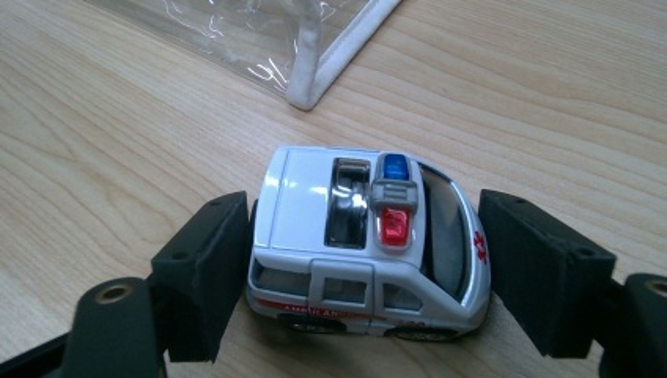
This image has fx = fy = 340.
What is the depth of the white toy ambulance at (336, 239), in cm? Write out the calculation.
Physical size: about 5.5 cm
Opposite edges: (253, 233), (489, 252)
Size in the image = sqrt((489 - 253)^2 + (252 - 233)^2) = 237 px
Depth = focal length * physical size / size in the image = 340 * 5.5 / 237 = 7.9 cm
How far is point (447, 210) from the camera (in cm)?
8.4
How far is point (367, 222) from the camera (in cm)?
7.7
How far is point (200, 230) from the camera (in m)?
0.071
